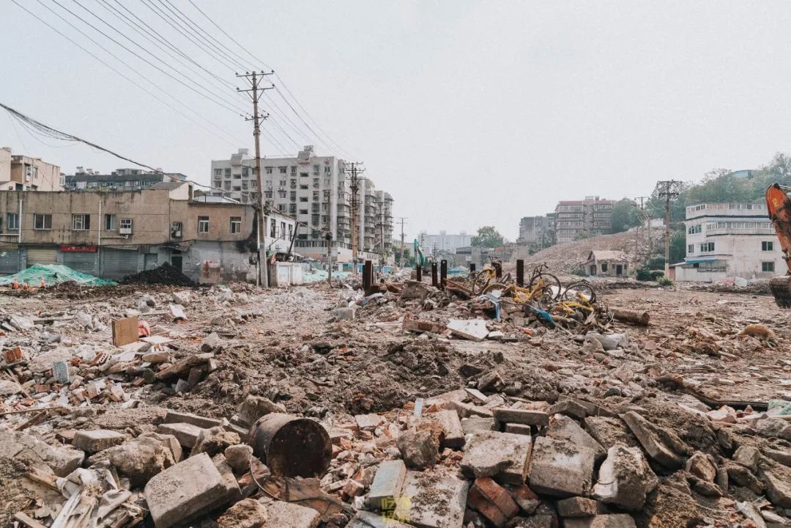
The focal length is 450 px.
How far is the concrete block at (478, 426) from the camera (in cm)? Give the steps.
Endpoints: (461, 426), (495, 421)
Real span ≈ 29.6 cm
Span in pixels = √((495 − 461)² + (426 − 421)²) = 34 px
Depth = focal length × real span ÷ span in pixels = 450 × 29.6 ÷ 34 = 391.8 cm
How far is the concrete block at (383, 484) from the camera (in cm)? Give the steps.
Endpoints: (397, 459), (378, 509)
Real span ≈ 35.3 cm
Span in pixels = √((397 − 378)² + (509 − 459)²) = 53 px
Depth = focal length × real span ÷ span in pixels = 450 × 35.3 ÷ 53 = 299.7 cm
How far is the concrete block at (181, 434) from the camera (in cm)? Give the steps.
Endpoints: (158, 425), (195, 446)
Real span ≈ 34.3 cm
Span in pixels = √((195 − 158)² + (446 − 425)²) = 43 px
Depth = focal length × real span ÷ span in pixels = 450 × 34.3 ÷ 43 = 359.0 cm
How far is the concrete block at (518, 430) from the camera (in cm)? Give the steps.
Endpoints: (504, 427), (531, 430)
Real span ≈ 21.0 cm
Span in pixels = √((531 − 504)² + (430 − 427)²) = 27 px
Depth = focal length × real span ÷ span in pixels = 450 × 21.0 ÷ 27 = 350.0 cm
